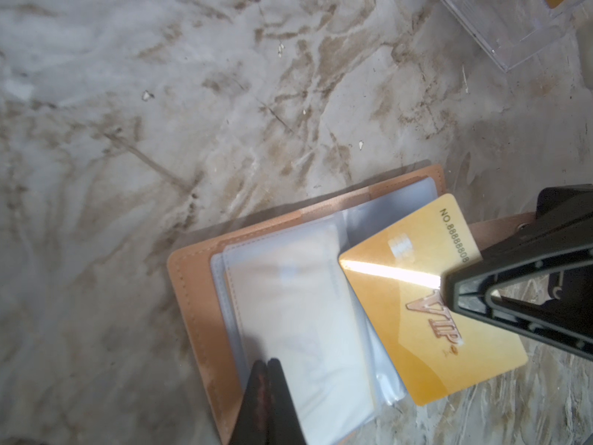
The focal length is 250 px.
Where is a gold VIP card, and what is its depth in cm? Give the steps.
Pixel: (447, 351)
Opposite edges: (393, 224), (473, 384)
Size in the image = √((473 − 393)² + (384 − 224)²) = 179 px
Physical size ≈ 8.2 cm
Distance = focal length × physical size / size in the image = 250 × 8.2 / 179 = 11.5 cm
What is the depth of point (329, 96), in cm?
12.5
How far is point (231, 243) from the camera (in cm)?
9.9
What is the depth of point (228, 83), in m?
0.104
